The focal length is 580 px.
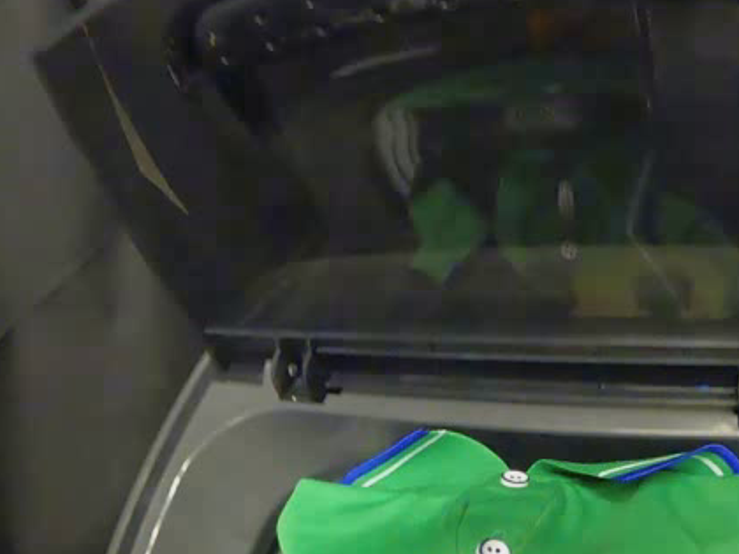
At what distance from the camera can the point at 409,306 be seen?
11.03 inches

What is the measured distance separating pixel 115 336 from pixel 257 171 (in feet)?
1.654

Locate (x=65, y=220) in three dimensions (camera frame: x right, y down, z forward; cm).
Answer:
(-35.9, -8.2, 60.8)

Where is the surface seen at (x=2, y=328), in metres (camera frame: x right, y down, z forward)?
(-0.420, 0.052, 0.554)

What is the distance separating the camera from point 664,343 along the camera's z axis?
0.208 metres

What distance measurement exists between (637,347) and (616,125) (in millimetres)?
103

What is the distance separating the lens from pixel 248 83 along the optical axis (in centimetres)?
22.6

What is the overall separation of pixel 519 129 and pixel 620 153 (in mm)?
38

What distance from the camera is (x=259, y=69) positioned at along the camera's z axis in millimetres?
220

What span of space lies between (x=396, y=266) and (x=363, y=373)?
6.5 centimetres

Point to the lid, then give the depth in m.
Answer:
(558,146), 0.201 m

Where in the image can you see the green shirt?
(637, 542)

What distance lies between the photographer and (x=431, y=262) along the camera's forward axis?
0.852 ft

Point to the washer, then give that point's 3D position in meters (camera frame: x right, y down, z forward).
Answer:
[153,551], at (-0.119, 0.155, 0.251)

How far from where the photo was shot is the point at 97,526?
0.627 m

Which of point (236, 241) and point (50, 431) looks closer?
point (236, 241)

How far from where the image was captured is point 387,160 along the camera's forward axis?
234 mm

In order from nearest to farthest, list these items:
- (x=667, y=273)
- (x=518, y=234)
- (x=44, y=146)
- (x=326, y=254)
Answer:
(x=667, y=273) < (x=518, y=234) < (x=326, y=254) < (x=44, y=146)

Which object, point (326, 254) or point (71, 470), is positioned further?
point (71, 470)

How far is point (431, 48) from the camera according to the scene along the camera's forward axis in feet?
0.625
